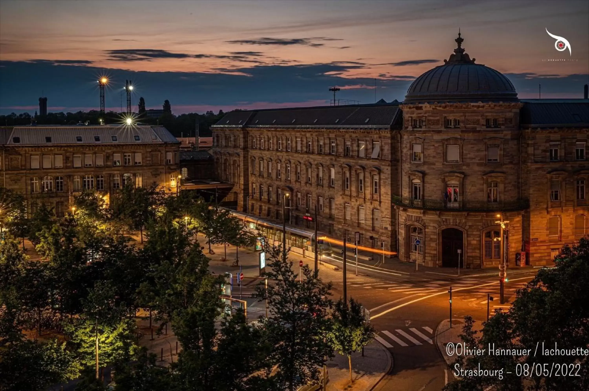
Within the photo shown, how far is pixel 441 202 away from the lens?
233 ft

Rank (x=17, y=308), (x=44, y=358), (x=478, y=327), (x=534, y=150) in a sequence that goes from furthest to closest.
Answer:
(x=534, y=150) > (x=478, y=327) > (x=17, y=308) > (x=44, y=358)

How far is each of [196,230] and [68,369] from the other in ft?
149

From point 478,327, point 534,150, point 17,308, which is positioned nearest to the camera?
point 17,308

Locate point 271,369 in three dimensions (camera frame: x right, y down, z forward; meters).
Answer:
(-1.17, 8.84, 34.09)

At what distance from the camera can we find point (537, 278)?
28.0 metres

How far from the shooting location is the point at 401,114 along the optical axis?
257 feet

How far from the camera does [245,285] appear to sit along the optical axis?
2534 inches

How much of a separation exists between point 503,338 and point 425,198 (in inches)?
1832

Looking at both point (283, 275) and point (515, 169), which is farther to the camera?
point (515, 169)

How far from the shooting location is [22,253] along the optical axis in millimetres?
54094

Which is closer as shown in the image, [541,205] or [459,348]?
[459,348]

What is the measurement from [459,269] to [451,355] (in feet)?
85.9

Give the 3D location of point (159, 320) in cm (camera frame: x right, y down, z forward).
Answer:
(-881, 811, 4372)

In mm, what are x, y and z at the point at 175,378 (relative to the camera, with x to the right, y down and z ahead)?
(-4830, 7459, 27344)

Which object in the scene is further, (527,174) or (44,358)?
(527,174)

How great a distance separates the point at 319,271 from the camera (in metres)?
69.4

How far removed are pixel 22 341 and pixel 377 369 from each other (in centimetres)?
2041

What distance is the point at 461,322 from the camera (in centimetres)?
5081

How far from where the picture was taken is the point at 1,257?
5150 centimetres

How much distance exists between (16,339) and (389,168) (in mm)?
52143

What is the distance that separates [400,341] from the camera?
153 feet

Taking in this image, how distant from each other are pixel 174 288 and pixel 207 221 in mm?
36705
